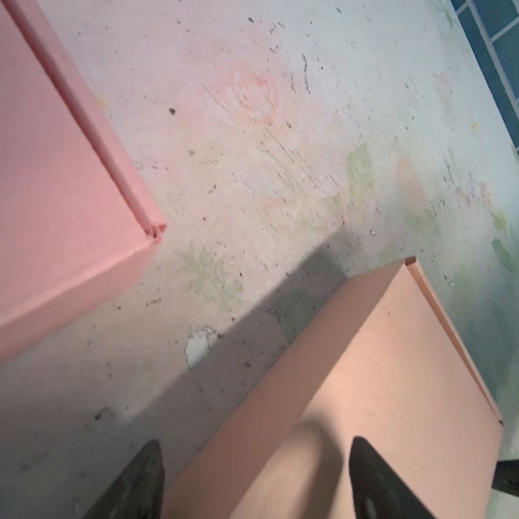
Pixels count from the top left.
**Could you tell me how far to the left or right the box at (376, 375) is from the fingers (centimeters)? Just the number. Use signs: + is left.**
-5.0

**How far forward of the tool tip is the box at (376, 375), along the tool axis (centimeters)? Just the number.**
2.6

